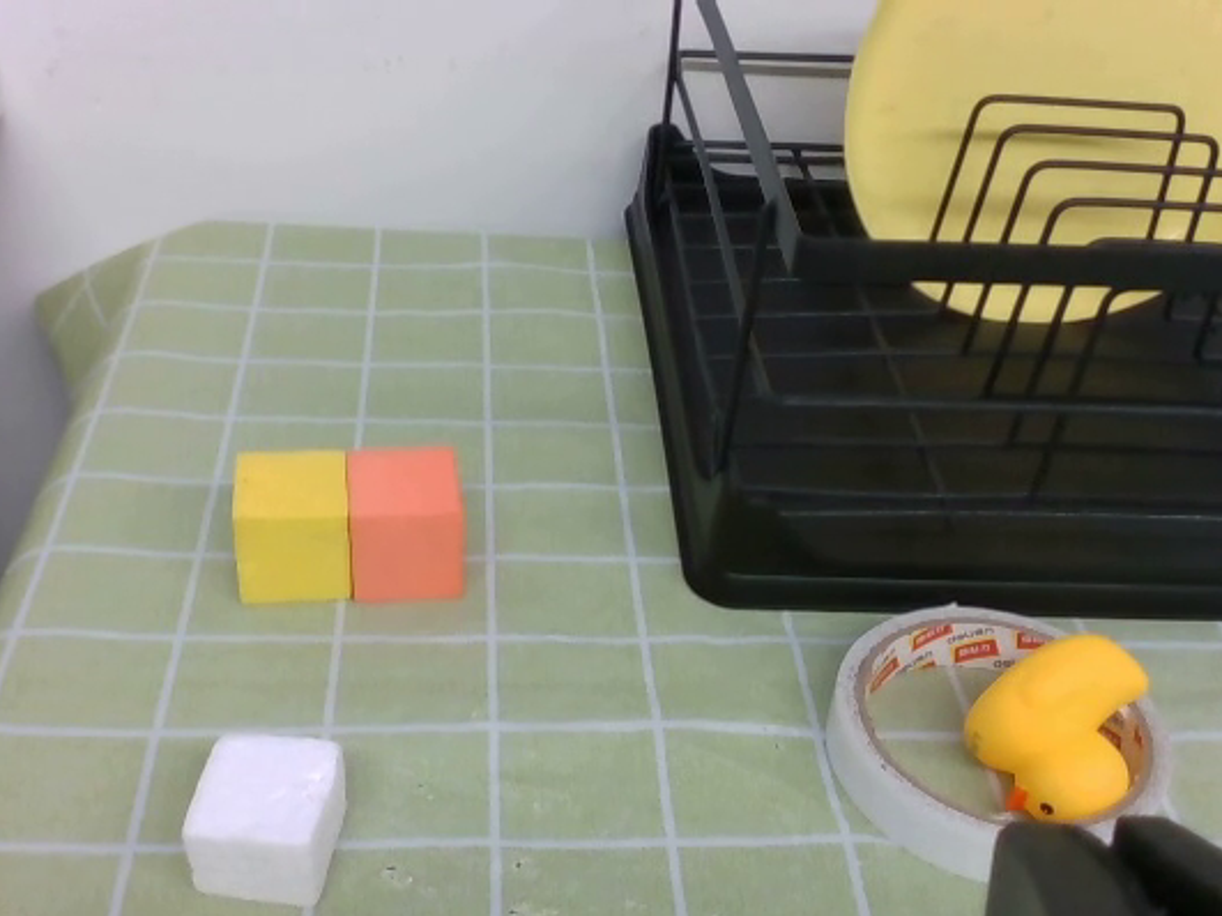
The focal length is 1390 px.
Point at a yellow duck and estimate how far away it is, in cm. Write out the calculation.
Pixel: (1057, 723)
Edges: (1006, 777), (1146, 680)
Span in the image = √((1146 − 1006)² + (777 − 680)²) = 170 px
Actual span ≈ 4.9 cm
Depth = focal length × actual span / span in the image = 1390 × 4.9 / 170 = 40.1 cm
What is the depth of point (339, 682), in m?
0.444
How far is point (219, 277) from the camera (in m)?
0.648
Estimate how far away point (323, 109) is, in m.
0.687
